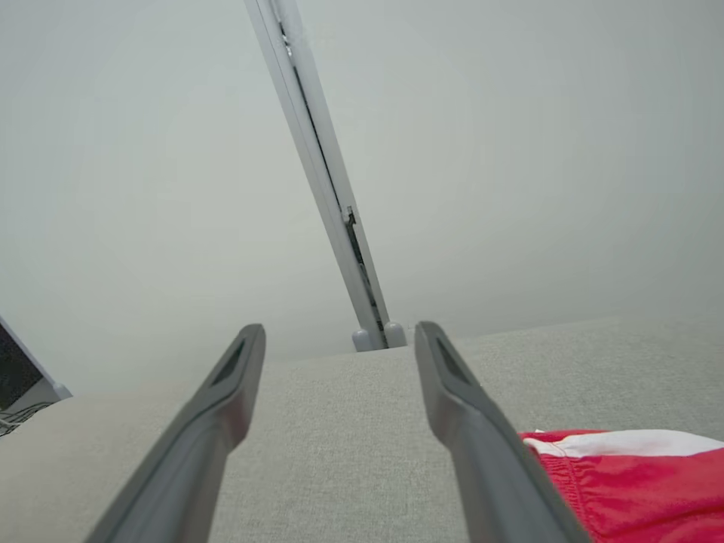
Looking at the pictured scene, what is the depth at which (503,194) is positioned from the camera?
64.6 centimetres

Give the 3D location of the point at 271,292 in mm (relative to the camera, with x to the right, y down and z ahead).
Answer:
(-196, 46, 789)

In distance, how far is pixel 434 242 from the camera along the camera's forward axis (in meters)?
0.703

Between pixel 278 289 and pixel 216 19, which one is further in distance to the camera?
pixel 278 289

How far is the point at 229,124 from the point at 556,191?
1.864 ft

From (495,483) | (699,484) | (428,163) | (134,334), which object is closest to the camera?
(495,483)

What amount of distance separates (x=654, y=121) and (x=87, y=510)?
2.897 feet

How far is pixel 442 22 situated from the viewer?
0.546 m

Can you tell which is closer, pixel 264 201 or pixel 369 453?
pixel 369 453

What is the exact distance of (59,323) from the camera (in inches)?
35.85

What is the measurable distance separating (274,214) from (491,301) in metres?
0.450

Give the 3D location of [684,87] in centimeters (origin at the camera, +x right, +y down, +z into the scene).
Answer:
(45.3, -26.0, 53.6)

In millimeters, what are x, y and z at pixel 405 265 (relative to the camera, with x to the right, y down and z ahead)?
(83, -12, 734)

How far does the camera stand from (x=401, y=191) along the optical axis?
26.36 inches

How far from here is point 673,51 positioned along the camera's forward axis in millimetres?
519

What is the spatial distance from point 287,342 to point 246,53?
0.577m

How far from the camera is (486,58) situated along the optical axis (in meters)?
0.559

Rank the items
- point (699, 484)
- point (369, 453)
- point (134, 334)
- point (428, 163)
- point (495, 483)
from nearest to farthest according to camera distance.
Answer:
point (495, 483)
point (699, 484)
point (369, 453)
point (428, 163)
point (134, 334)

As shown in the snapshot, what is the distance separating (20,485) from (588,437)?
2.154ft

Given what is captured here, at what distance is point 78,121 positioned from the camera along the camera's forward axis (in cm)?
66.9

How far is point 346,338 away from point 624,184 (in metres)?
0.570

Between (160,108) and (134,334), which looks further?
(134,334)

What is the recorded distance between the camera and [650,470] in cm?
23.7
